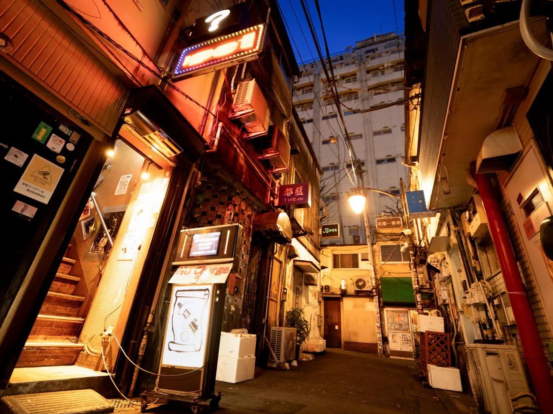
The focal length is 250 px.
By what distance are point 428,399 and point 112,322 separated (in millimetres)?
7191

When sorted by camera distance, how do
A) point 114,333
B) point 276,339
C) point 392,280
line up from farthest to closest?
point 392,280
point 276,339
point 114,333

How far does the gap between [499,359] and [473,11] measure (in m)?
5.63

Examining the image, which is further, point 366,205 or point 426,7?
point 366,205

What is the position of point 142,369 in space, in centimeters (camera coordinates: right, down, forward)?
(-228, 277, 429)

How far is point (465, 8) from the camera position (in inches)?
137

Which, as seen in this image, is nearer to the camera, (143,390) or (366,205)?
(143,390)

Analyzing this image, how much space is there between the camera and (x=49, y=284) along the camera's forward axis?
139 inches

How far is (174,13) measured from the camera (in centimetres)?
602

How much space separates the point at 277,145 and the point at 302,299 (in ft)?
30.1

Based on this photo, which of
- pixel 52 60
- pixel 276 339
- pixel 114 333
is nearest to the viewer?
pixel 52 60

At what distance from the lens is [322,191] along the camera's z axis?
2916cm

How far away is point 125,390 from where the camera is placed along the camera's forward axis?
4473 millimetres

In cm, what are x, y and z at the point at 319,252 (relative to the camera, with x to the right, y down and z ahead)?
(311, 331, 1838)

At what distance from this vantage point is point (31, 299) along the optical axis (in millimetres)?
3338

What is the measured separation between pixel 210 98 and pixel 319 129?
2663 centimetres

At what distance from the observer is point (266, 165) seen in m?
10.3

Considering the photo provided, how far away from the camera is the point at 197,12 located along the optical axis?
669 cm

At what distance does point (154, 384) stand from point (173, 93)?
6.41 m

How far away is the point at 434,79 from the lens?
5.17 meters

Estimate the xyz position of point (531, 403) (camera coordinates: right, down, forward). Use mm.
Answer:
(3968, 3053, 3922)

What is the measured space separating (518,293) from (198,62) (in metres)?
7.52

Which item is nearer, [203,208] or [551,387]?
[551,387]
